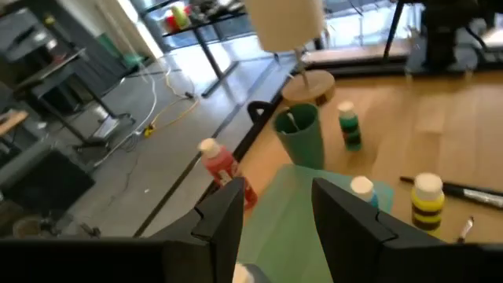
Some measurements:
Question: After a horizontal mirror of the image, is the green cup found to the right or left of the yellow-and-black striped paint bottle near [428, 199]? Answer in JSON.
Answer: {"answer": "right"}

Question: If someone who confuses left with right were asked to point at the object on the right here, which would they point at, the green cup or the yellow-and-black striped paint bottle near [428, 199]? Answer in JSON.
Answer: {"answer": "the green cup"}

